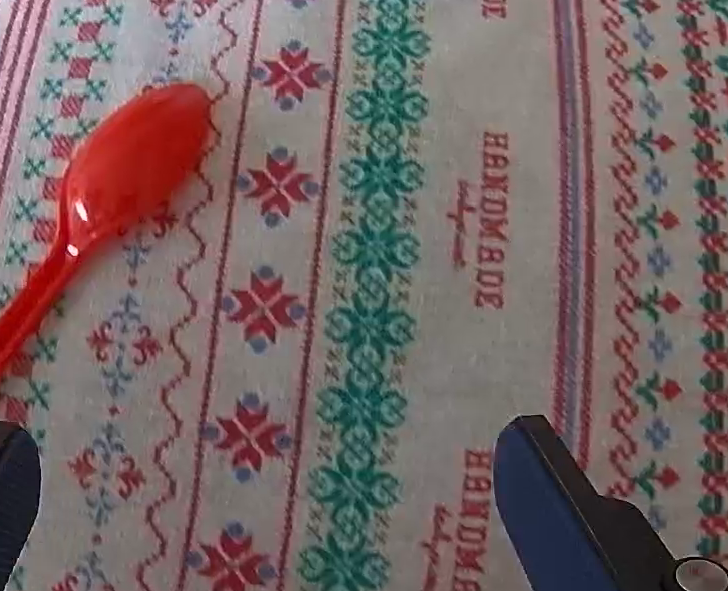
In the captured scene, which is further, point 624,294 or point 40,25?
point 40,25

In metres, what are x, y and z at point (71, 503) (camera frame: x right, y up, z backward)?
(-0.066, -0.050, -0.157)

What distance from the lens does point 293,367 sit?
16.1cm

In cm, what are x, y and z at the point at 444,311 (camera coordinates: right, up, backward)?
(1.8, -0.4, -16.2)

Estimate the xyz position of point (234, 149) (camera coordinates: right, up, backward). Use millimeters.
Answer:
(-31, 35, -171)

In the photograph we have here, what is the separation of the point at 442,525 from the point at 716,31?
140 mm

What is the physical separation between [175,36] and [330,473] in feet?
0.38

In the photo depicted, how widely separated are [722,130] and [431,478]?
0.356ft

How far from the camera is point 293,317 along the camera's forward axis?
163 mm

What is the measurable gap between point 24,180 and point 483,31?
123 mm

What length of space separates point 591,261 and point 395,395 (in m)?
0.05

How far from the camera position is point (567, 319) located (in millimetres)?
159

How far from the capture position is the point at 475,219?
16.5 cm

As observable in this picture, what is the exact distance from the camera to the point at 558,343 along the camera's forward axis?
0.16 meters

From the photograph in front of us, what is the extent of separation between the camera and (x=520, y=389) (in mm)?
157

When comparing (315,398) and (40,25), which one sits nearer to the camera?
(315,398)

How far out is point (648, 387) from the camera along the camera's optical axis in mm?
155

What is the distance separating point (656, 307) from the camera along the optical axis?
15.9 cm

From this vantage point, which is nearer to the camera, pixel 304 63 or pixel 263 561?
pixel 263 561

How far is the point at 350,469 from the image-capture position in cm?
15.6

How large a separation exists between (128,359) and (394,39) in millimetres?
100
